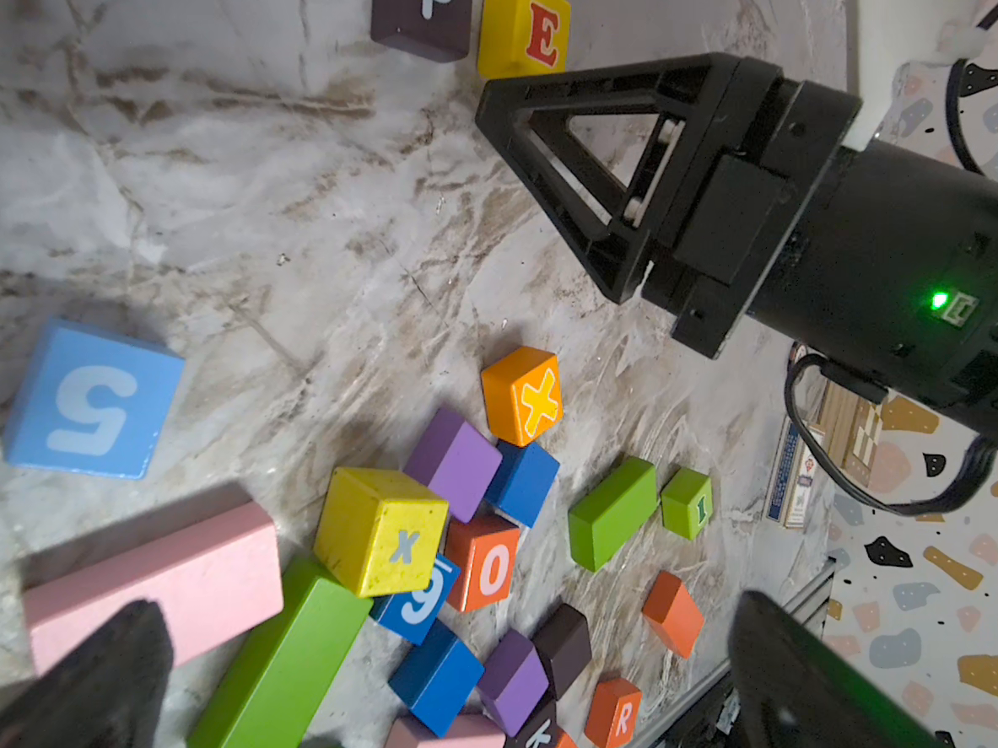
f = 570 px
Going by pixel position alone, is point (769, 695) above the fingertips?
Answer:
no
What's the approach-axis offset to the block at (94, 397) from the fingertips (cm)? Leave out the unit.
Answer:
4.7
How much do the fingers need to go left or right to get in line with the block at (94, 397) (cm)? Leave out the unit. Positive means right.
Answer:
-8.3
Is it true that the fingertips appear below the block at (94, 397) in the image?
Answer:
yes
